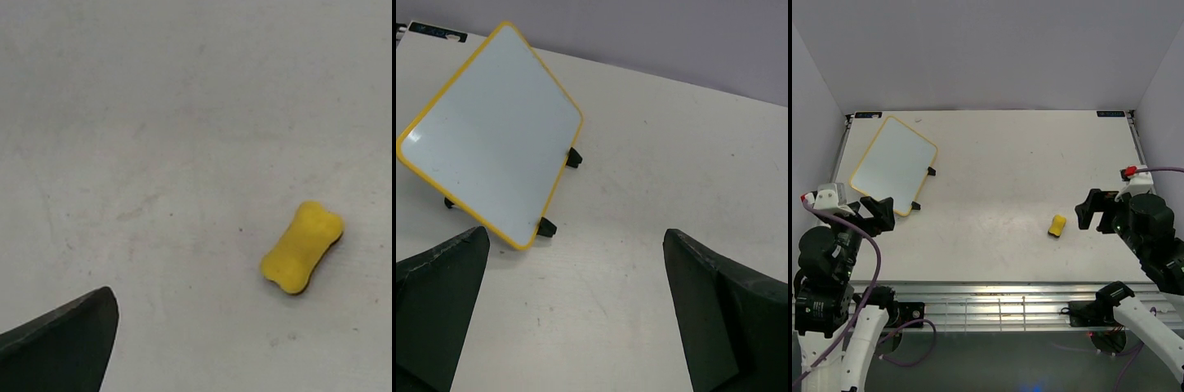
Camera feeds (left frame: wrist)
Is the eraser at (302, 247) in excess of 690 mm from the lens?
No
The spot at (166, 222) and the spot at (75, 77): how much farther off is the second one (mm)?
83
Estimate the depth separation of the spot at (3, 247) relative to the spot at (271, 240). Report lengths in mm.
87
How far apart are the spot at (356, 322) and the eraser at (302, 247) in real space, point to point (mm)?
72
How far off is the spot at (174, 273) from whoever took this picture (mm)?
430
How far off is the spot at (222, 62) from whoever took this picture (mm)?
479
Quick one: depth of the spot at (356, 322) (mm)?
365
